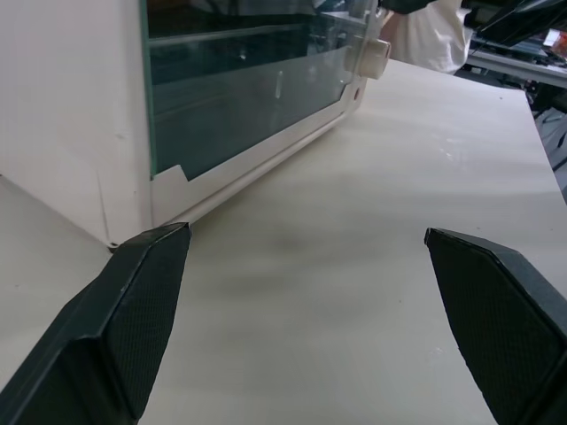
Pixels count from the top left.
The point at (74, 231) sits nineteen centimetres from the camera.
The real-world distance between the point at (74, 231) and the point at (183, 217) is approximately seven centimetres.
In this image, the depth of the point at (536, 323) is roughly six centimetres.
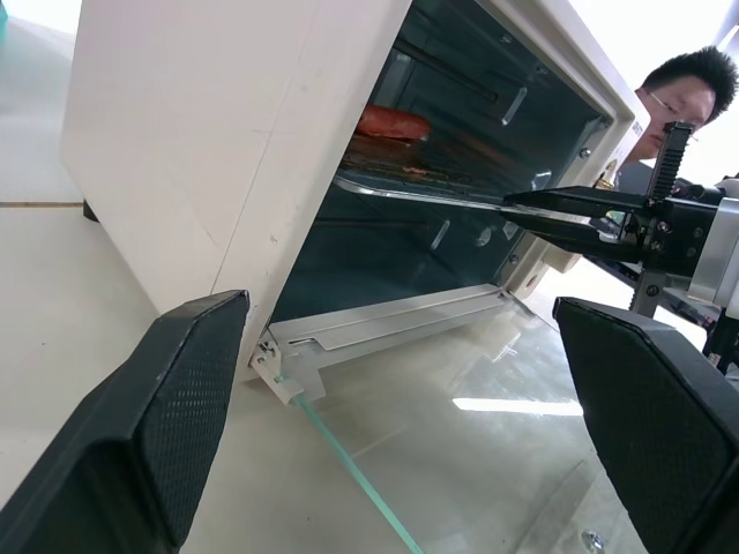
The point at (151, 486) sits six centimetres from the camera.
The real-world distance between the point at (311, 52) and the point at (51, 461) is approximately twelve centimetres.
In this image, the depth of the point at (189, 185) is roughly seventeen centimetres.
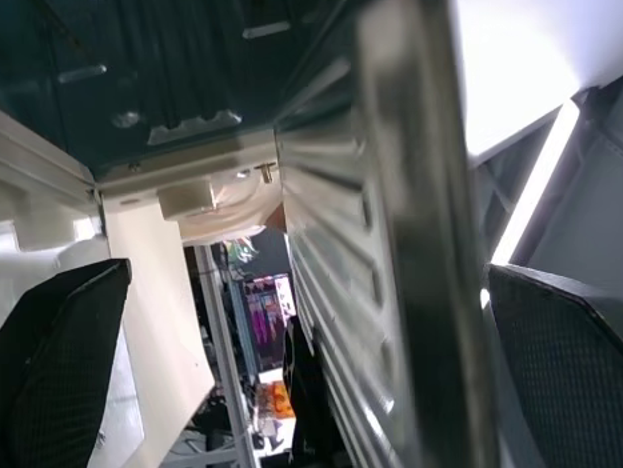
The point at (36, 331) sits seven centimetres from the camera.
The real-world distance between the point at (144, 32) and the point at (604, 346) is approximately twenty-five centimetres.
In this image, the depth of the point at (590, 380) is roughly seven centimetres.
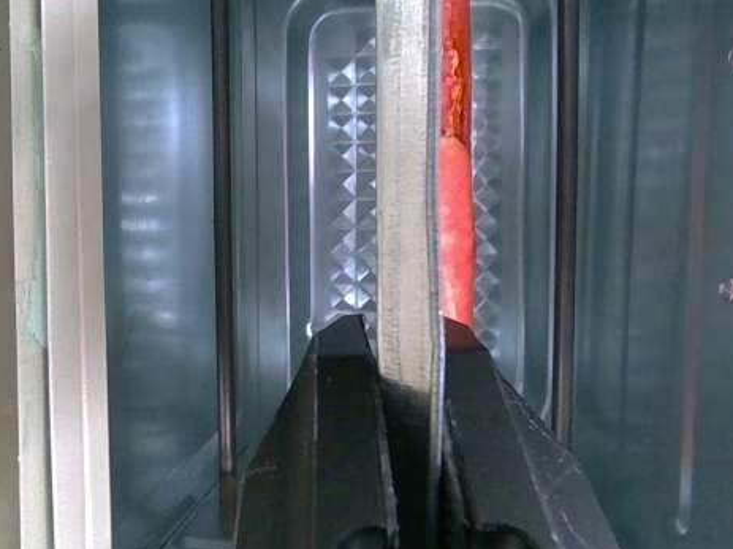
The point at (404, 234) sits seven centimetres from the camera.
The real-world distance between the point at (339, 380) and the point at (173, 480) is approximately twenty-four centimetres.
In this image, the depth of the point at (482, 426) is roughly six centimetres.
